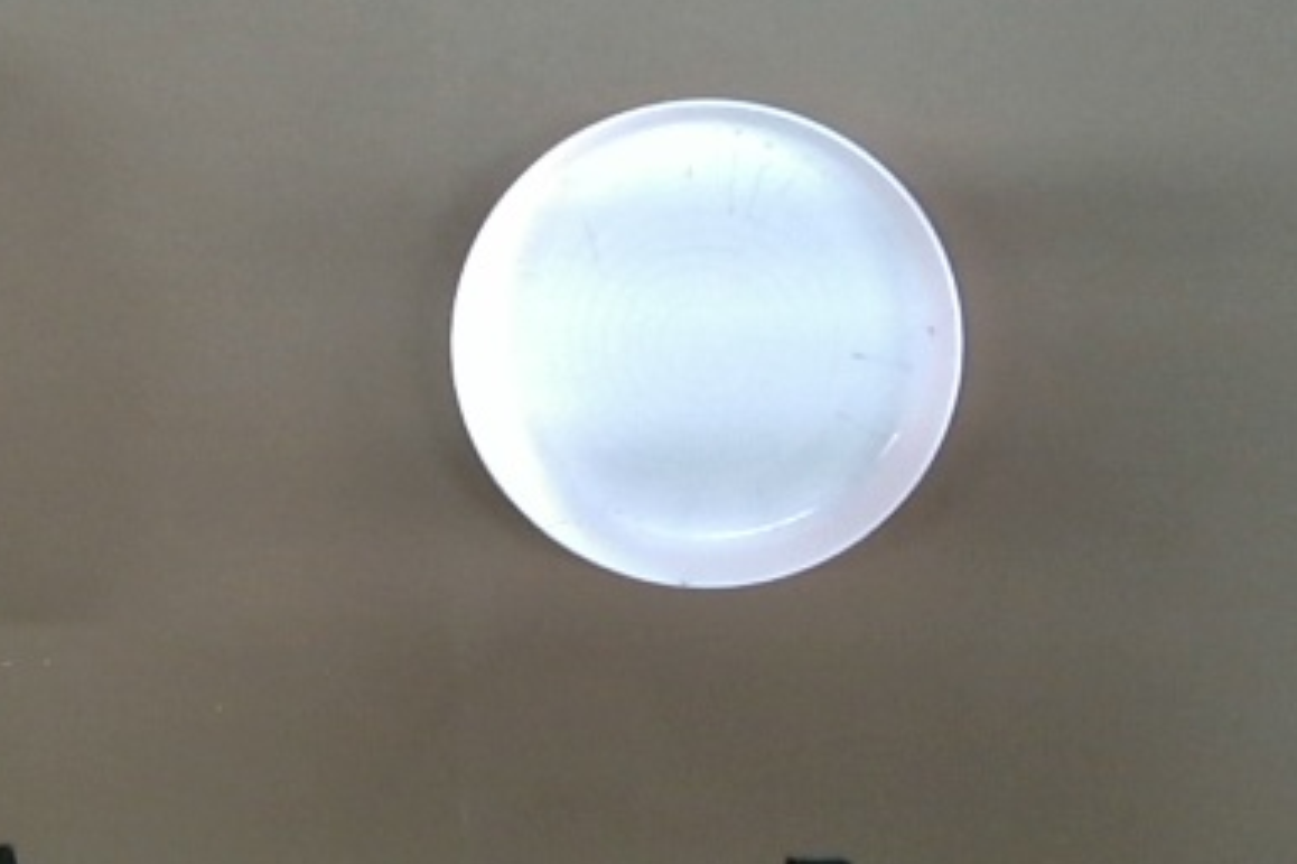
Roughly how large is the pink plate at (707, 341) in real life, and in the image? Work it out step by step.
True size ~ 18.5 cm
Edges: (451, 344), (962, 344)
Size in the image = 962 - 451 = 511 px
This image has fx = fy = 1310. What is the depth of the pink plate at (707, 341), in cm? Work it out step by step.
Depth = focal length * true size / size in the image = 1310 * 18.5 / 511 = 47.4 cm
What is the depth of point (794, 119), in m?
0.448
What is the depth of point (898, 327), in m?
0.469
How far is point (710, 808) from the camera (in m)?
0.551
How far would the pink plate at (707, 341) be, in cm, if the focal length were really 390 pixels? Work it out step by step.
Depth = focal length * true size / size in the image = 390 * 18.5 / 511 = 14.1 cm
